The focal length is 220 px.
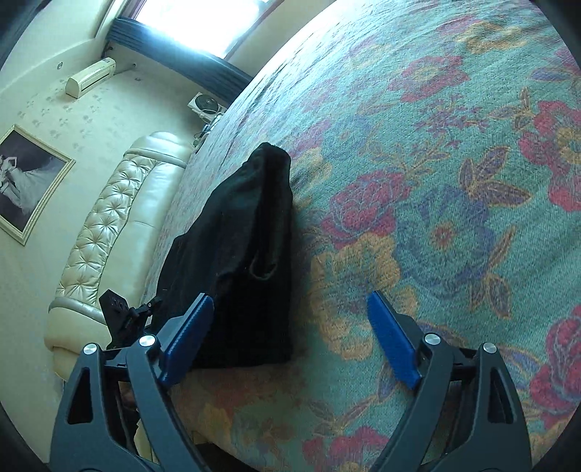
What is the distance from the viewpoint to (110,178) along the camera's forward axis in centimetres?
133.5

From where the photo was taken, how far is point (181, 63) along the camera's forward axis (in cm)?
211.2

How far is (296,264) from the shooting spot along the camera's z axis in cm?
17.3

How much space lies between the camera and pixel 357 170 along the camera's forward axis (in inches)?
6.30

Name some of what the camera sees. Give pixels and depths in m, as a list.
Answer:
- cream tufted headboard (105, 225): 1.119 m

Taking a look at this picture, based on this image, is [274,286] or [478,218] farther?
[274,286]

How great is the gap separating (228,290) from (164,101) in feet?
11.30

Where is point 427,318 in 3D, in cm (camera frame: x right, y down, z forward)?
(6.3, 3.8, 8.3)

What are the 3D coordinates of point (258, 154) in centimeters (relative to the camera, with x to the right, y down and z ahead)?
(-3.1, -7.9, 20.4)

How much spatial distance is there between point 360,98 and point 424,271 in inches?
7.60

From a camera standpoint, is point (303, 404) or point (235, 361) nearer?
point (303, 404)

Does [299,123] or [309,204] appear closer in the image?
[309,204]

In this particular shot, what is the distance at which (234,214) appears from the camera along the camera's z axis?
181mm

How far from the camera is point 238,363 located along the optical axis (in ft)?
0.49

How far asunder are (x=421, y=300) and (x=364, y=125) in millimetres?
155

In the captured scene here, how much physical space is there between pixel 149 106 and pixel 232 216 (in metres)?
3.17

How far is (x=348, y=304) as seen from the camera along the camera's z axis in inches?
4.83

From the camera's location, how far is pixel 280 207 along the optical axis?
17.8cm
